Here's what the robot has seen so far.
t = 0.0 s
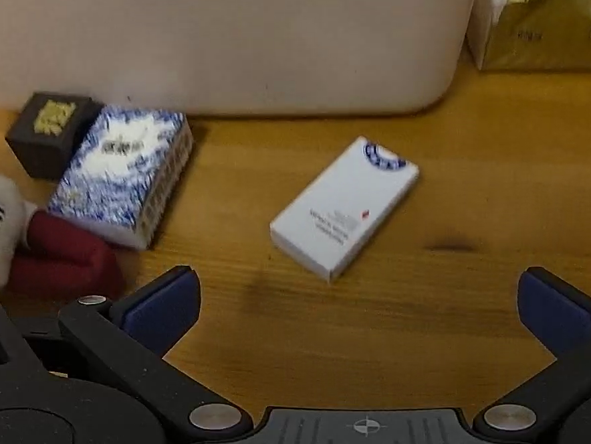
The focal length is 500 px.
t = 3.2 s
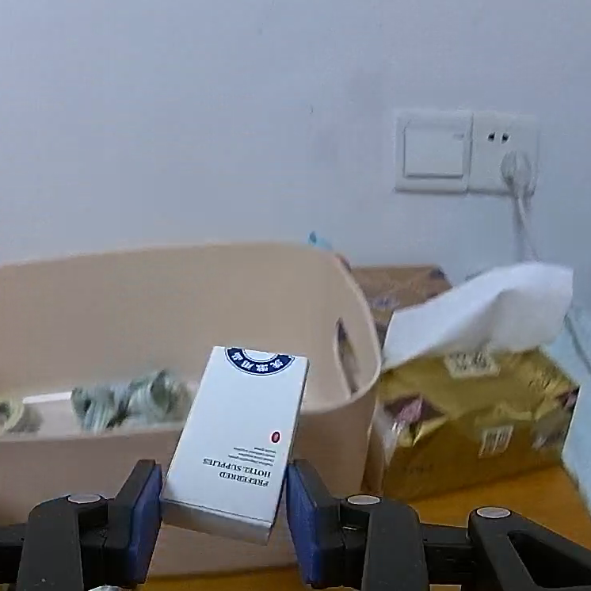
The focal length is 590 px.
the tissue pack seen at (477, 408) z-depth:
0.32 m
